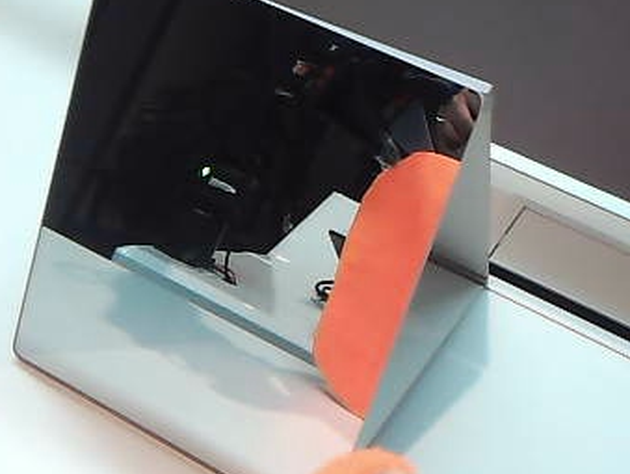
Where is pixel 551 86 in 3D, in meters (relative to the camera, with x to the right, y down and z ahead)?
(0.178, -0.114, 0.619)

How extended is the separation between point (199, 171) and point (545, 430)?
24.9 cm

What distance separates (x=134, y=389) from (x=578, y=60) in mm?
377

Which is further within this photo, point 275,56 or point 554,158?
point 554,158

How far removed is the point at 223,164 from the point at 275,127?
0.109ft

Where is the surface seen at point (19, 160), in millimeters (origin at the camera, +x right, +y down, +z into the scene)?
(-201, -54, 617)

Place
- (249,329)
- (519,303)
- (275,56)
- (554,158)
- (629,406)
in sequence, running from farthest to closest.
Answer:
(554,158), (519,303), (629,406), (249,329), (275,56)

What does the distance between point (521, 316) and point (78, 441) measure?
277 millimetres

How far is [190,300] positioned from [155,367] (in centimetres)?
4.4

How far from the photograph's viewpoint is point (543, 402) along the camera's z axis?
50.2 cm

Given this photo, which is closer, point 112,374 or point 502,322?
point 112,374

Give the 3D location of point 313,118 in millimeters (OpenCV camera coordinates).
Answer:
(-1, -52, 373)

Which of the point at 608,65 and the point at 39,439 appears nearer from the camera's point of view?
the point at 39,439

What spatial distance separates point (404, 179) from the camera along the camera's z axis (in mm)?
359

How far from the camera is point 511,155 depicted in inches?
27.22

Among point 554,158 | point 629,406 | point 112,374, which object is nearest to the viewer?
point 112,374

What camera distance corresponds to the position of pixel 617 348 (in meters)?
0.543

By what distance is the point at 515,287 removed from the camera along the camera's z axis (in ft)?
1.894

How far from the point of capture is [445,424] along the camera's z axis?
482mm

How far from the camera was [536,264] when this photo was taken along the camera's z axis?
598mm

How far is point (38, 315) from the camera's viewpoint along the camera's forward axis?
471 millimetres

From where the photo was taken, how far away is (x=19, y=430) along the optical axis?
454 millimetres

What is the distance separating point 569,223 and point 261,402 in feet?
1.057
